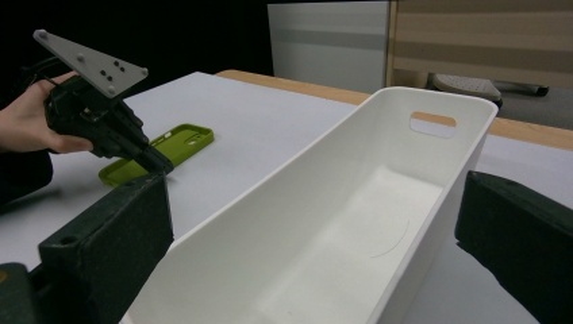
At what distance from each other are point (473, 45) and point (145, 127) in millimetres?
1314

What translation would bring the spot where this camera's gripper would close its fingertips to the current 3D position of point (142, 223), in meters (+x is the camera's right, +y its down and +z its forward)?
(-0.045, 0.009, -0.038)

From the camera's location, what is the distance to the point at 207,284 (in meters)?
0.170

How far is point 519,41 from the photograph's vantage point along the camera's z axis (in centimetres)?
110.6

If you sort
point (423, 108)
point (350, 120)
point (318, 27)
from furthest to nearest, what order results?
point (318, 27) > point (423, 108) > point (350, 120)

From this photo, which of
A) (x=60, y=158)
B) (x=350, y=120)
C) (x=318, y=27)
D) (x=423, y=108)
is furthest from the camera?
(x=318, y=27)

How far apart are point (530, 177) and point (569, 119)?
167.4 centimetres

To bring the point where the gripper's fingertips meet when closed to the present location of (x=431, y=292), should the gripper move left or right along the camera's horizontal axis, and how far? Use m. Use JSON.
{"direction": "right", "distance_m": 0.095}

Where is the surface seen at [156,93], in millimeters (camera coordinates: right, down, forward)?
(-289, -151, 652)

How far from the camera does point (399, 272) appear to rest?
0.122 meters

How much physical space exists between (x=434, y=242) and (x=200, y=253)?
14.2 centimetres

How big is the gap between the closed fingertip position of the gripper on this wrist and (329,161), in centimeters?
12.7

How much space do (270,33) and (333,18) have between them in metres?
0.391

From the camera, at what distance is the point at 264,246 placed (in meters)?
0.202

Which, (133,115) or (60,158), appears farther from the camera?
(60,158)

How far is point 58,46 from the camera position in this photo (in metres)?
0.247

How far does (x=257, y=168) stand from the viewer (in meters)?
0.361

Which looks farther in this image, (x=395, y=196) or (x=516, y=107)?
(x=516, y=107)

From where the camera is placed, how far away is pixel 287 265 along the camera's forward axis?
0.229 metres

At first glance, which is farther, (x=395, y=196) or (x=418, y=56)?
(x=418, y=56)

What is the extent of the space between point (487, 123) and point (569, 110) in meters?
1.905

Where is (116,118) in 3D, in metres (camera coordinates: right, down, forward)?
(-0.189, -0.049, 0.328)

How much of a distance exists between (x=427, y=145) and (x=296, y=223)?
6.15 inches

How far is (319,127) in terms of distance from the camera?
42.8 centimetres

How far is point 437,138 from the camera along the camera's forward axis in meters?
0.279

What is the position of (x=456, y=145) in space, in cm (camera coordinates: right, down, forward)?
(15.8, -1.5, 27.0)

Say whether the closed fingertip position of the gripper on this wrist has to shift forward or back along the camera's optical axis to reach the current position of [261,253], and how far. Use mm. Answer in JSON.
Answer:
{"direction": "forward", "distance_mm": 90}
